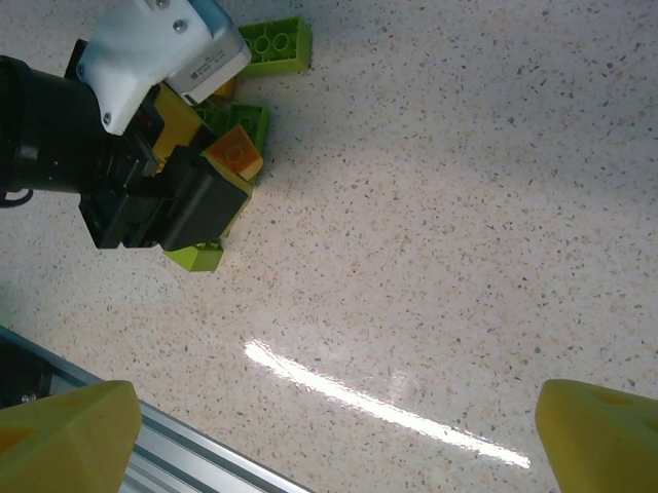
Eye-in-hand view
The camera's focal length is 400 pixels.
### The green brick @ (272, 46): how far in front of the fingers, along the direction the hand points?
26.6 cm

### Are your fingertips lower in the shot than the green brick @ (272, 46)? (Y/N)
Y

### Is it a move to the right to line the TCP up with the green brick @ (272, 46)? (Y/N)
N

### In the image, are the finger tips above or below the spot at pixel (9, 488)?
above

